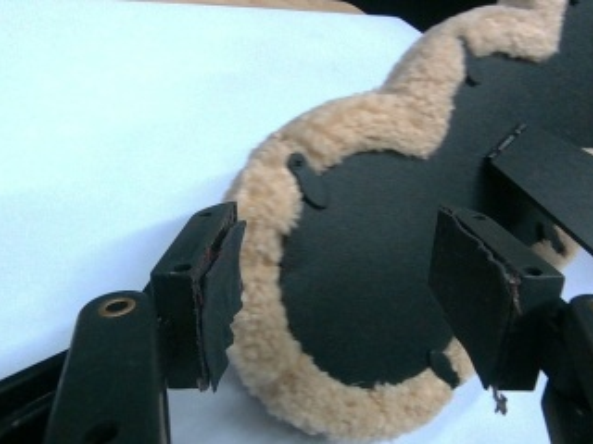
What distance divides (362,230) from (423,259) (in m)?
0.031

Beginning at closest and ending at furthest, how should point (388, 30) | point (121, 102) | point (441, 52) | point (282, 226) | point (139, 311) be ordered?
point (139, 311) < point (282, 226) < point (441, 52) < point (121, 102) < point (388, 30)

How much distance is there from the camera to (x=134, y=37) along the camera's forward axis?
0.317 m

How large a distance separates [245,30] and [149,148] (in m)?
0.225

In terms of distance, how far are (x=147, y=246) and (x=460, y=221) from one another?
14.6 cm

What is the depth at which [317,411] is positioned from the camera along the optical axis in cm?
14.2

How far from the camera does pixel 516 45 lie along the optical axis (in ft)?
0.576

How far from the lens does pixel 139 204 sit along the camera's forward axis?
20.6 cm

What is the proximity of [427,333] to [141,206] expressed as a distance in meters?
0.149

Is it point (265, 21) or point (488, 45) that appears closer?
point (488, 45)

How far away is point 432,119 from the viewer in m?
0.163

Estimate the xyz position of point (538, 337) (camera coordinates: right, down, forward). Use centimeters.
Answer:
(4.5, 2.2, 7.4)

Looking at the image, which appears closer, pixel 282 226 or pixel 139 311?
pixel 139 311

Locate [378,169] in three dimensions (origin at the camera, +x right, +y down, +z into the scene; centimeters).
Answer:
(3.2, -2.1, 15.6)

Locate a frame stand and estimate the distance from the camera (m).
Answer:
[588,198], 0.155 m

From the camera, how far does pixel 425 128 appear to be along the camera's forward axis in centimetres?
16.2

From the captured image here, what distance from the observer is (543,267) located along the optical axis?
0.243 ft

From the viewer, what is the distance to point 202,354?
76 mm
